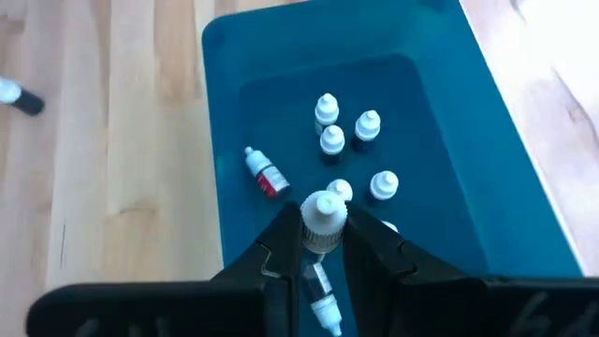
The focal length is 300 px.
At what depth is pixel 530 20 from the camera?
28.7cm

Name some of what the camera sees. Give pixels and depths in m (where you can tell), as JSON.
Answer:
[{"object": "red band", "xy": [268, 188]}, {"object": "white cap", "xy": [322, 217], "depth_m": 0.096}]

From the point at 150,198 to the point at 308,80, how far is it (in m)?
0.169

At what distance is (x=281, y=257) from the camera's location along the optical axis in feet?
0.219

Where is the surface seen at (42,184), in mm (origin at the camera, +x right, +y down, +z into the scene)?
(-217, 15, 257)

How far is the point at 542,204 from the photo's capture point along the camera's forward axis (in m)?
0.171

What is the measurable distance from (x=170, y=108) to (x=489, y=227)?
27.9cm

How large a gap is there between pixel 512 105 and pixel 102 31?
0.397 m

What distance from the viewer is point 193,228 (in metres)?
0.239

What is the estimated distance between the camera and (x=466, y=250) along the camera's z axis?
0.222 meters

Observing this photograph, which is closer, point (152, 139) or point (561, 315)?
point (561, 315)

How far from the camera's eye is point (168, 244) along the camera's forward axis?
23.6cm

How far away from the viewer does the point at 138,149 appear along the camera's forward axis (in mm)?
263

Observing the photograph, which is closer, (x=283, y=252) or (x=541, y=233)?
(x=283, y=252)

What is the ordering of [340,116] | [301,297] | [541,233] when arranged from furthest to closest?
[340,116]
[301,297]
[541,233]

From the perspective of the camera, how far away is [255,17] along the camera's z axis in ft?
0.730

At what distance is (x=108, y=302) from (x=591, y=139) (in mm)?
341

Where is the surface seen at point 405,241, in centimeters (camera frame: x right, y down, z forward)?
(2.7, 1.8, 7.5)
